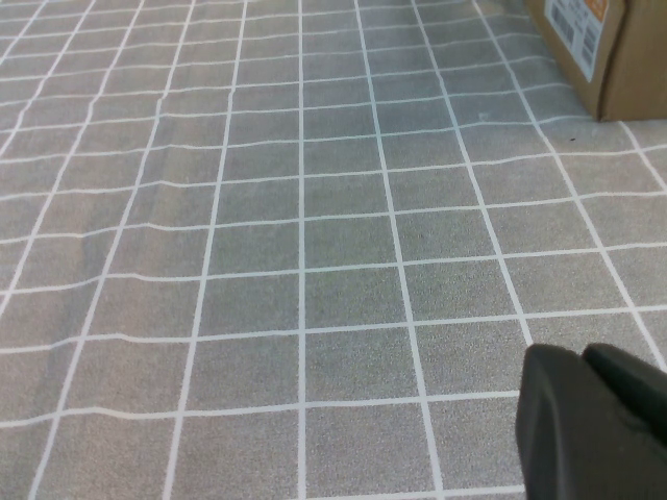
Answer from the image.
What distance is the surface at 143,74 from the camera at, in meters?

I'd estimate 0.471 meters.

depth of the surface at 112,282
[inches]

The surface at 112,282 sits about 12.2 inches away.

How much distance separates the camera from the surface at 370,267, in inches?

12.1 inches or so.

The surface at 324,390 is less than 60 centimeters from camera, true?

Yes

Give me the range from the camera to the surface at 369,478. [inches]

About 9.0 inches.

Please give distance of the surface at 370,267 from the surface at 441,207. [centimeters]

approx 5.8 centimeters

